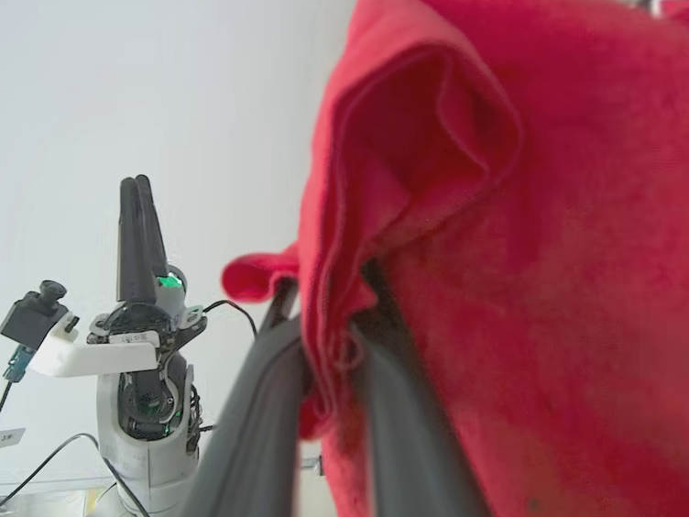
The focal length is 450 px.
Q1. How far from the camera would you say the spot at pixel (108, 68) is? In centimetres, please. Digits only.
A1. 65.8

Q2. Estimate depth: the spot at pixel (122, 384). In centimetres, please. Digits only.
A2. 33.3

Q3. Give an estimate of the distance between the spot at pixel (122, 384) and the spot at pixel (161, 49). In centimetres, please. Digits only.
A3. 55.5

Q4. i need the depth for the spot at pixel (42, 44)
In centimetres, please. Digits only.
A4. 63.0

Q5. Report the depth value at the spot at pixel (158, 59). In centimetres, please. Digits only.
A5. 67.4

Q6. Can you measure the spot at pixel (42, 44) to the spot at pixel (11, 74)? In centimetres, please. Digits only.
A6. 6.5

